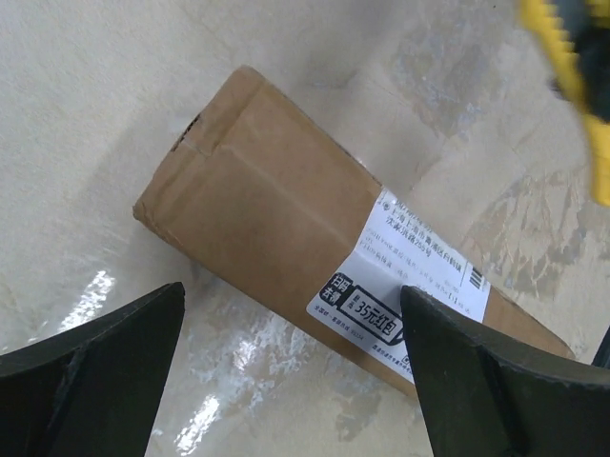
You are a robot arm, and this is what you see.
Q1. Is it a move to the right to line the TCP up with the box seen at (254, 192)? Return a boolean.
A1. False

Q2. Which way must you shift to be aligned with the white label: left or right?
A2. Easy: right.

